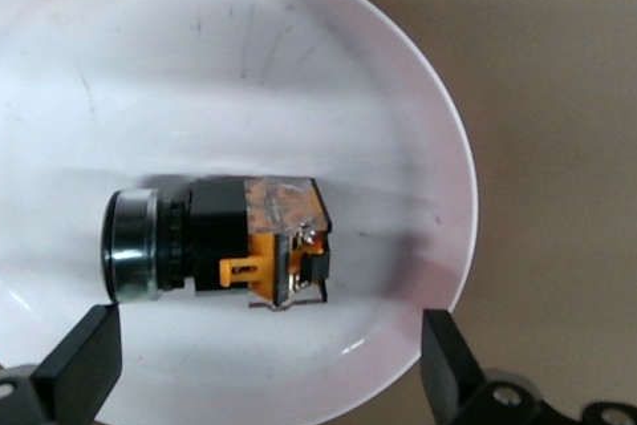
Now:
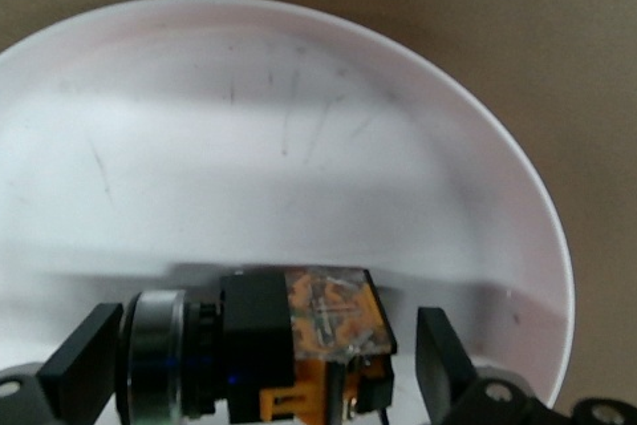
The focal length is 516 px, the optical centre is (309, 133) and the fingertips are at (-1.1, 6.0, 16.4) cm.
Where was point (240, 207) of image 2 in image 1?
[206, 123]
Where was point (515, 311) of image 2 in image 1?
[437, 214]
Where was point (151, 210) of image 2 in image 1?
[130, 126]
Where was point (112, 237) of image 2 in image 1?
[96, 150]
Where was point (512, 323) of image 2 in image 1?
[435, 223]
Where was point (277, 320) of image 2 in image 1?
[235, 208]
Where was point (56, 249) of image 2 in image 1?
[47, 159]
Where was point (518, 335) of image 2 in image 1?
[439, 231]
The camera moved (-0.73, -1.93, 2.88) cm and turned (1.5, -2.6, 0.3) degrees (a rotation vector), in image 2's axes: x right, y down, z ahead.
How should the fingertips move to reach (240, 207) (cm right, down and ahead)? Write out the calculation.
Match in image 1: (206, 123)
Lens distortion: small
With the camera's turn undone = (206, 123) rotated by (-1.5, 2.6, -0.3) degrees = (230, 137)
Parallax in y = 137 - 207 = -70 px
Pixels from centre = 137 - 133 = 4 px
Depth = (focal length * move down - pixels from centre * move ahead) / parallax = (516 * (-1.93) - 4 * 2.88) / (-70) = (-995.88 - 11.52) / (-70) = -1007.4 / (-70) = 14.4 cm
Right of the camera = (x - centre x) * depth / focal length = (240 - 309) * 14.4 / 516 = -1.9 cm
Down from the camera = (y - centre y) * depth / focal length = (207 - 133) * 14.4 / 516 = 2.1 cm
From the fingertips = (right, down, depth) - fingertips = (-1.9, 2.1, 14.4) - (-1.1, 6.0, 16.4) = (-0.8, -3.9, -2.0) cm
Between the fingers? no
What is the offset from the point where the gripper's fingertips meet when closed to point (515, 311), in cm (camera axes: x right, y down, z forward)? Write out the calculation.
Match in image 1: (437, 214)
Lens distortion: small
With the camera's turn undone = (437, 214) rotated by (-1.5, 2.6, -0.3) degrees = (463, 228)
Parallax in y = 228 - 311 = -83 px
Pixels from centre = 228 - 133 = 95 px
Depth = (focal length * move down - pixels from centre * move ahead) / parallax = (516 * (-1.93) - 95 * 2.88) / (-83) = (-995.88 - 273.6) / (-83) = -1269.48 / (-83) = 15.3 cm
Right of the camera = (x - centre x) * depth / focal length = (515 - 309) * 15.3 / 516 = 6.1 cm
Down from the camera = (y - centre y) * depth / focal length = (311 - 133) * 15.3 / 516 = 5.3 cm
From the fingertips = (right, down, depth) - fingertips = (6.1, 5.3, 15.3) - (-1.1, 6.0, 16.4) = (7.2, -0.7, -1.1) cm
Between the fingers? no
